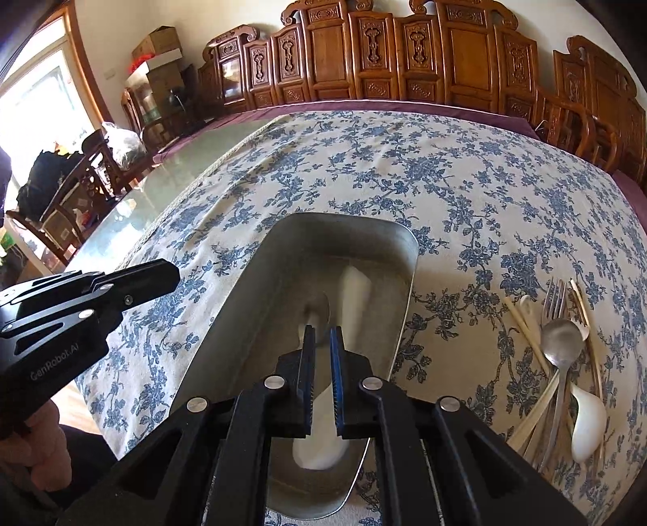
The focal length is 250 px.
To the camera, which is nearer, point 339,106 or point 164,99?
point 339,106

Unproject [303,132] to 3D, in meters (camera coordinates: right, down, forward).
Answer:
(-0.042, -0.316, 0.494)

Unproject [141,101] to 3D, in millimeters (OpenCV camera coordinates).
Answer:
(-1311, -1246, 1117)

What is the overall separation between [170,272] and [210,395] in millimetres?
95

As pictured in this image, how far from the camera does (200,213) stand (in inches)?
14.29

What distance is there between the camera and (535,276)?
0.18m

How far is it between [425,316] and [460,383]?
6.3 centimetres

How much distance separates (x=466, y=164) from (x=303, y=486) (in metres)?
0.44

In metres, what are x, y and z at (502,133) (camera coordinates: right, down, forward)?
(0.408, -0.317, 0.386)

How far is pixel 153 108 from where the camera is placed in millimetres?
1171

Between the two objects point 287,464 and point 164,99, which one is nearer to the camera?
point 287,464

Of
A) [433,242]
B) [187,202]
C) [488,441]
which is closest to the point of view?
[488,441]

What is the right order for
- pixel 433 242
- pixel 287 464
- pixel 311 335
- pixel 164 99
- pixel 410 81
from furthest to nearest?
pixel 164 99 > pixel 410 81 > pixel 433 242 > pixel 287 464 > pixel 311 335

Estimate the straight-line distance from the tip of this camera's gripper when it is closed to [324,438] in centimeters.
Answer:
8.2

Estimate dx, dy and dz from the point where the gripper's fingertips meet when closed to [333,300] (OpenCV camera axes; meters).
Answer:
(0.009, -0.013, 0.086)

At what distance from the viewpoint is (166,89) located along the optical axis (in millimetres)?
1158

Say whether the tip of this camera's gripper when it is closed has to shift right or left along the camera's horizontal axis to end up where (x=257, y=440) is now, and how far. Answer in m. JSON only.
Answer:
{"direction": "left", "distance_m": 0.018}

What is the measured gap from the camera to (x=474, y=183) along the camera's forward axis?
0.28m

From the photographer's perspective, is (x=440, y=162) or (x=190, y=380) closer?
(x=190, y=380)

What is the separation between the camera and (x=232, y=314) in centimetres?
17.7

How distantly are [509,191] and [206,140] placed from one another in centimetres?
81.5

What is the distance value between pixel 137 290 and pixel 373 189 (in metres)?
0.28

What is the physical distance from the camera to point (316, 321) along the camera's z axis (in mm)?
206

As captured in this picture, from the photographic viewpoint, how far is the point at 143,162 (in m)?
1.27

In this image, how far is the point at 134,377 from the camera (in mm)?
198

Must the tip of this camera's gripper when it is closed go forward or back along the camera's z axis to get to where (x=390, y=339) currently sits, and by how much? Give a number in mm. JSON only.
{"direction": "forward", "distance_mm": 53}

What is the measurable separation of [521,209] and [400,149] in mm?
221
